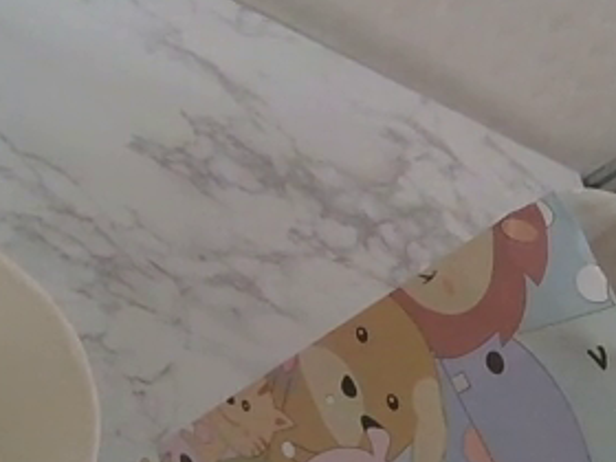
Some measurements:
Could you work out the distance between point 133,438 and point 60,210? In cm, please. 12.5 centimeters
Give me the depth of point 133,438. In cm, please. 41.3 centimeters
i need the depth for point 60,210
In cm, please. 45.4 centimeters
